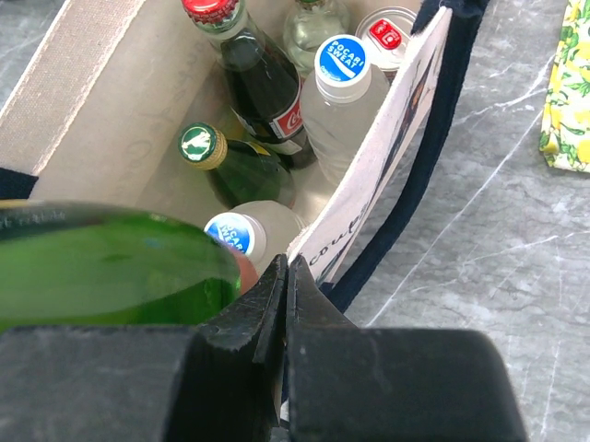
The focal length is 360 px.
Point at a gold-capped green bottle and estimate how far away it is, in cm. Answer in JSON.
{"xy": [244, 172], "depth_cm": 27.0}
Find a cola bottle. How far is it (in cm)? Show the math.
Position in the image: (263, 82)
Endpoints: (228, 91), (289, 61)
Apparent size = √((289 - 228)² + (91 - 61)²) = 68 px
Real size ≈ 4.5 cm
Distance from the camera = focal length × real size / apparent size = 360 × 4.5 / 68 = 23.8 cm
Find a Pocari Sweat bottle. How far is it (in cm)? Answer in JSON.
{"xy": [345, 91], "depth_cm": 19.6}
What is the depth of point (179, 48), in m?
0.215
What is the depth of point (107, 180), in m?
0.224
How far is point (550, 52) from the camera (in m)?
0.373
